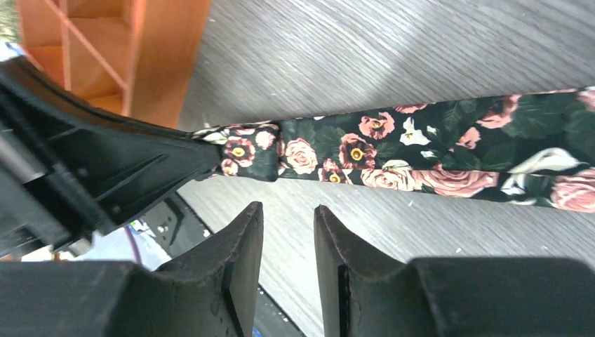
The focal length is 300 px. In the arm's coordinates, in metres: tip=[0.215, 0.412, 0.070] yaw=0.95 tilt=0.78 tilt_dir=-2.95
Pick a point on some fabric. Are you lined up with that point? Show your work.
Fabric: pixel (501, 149)
Where the gripper would land if lowered straight down: (327, 182)
Gap right in the image: about 0.081 m
Gap up in the image: about 0.037 m
Image right, in the arm's axes = (cos(yaw), sin(yaw)) = (cos(0.95), sin(0.95)) = (0.582, 0.813)
Image up, in the arm's axes = (-sin(yaw), cos(yaw)) = (-0.813, 0.582)
Move = gap right * image right + gap up * image up = 0.081 * (0.582, 0.813) + 0.037 * (-0.813, 0.582) = (0.017, 0.087) m
Target = tip + move = (0.215, 0.412) + (0.017, 0.087) = (0.232, 0.499) m
Length of the move = sqrt(0.017^2 + 0.087^2) = 0.089 m
Lined up (within 0.02 m)? 0.089 >= 0.02, so no
